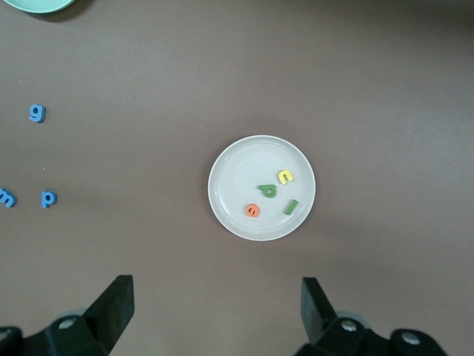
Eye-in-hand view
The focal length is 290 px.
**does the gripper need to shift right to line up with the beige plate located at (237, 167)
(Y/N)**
Y.

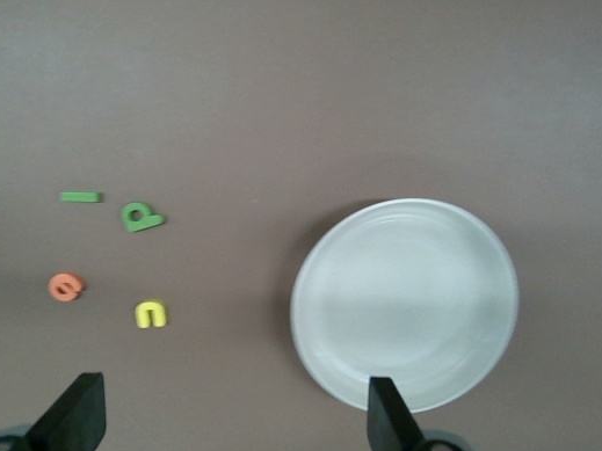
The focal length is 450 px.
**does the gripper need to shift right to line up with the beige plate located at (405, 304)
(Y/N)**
Y.

